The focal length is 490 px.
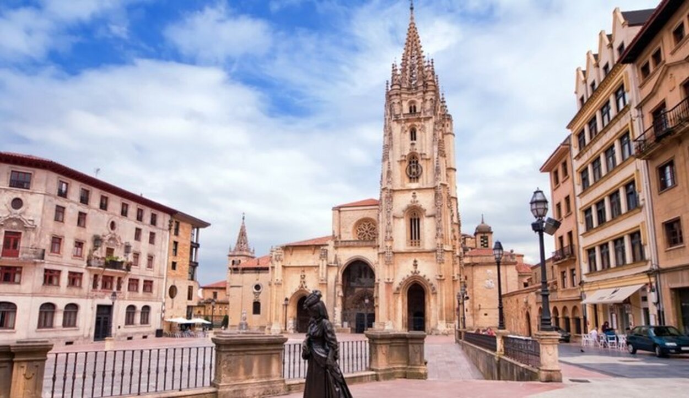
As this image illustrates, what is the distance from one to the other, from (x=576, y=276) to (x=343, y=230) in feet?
107

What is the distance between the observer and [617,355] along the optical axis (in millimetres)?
18938

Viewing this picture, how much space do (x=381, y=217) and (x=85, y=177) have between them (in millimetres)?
29543

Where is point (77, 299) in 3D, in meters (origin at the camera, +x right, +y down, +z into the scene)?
(-19.79, 7.43, 36.44)

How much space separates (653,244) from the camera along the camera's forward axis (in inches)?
872

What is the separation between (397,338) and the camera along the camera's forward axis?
1221 cm

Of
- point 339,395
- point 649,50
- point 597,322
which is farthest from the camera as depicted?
point 597,322

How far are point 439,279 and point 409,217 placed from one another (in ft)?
26.4

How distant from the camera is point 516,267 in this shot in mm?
61500

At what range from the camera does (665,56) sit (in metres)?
21.2

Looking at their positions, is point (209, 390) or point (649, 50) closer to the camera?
point (209, 390)

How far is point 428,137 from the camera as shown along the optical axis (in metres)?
56.2

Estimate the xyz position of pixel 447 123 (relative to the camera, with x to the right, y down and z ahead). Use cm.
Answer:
(1390, -1023, 6612)

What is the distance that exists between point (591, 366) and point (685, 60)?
12986 millimetres

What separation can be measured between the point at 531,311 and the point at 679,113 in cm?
2655

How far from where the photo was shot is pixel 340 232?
61312 mm

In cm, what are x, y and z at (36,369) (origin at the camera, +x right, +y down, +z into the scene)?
(-456, 253, 729)

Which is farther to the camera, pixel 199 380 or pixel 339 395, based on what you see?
pixel 199 380

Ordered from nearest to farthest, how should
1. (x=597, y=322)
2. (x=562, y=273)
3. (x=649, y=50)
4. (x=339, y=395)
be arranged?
1. (x=339, y=395)
2. (x=649, y=50)
3. (x=597, y=322)
4. (x=562, y=273)

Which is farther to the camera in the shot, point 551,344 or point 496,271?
point 496,271

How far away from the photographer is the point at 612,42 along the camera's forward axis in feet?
88.3

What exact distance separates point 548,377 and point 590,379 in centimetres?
130

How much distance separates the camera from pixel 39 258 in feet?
109
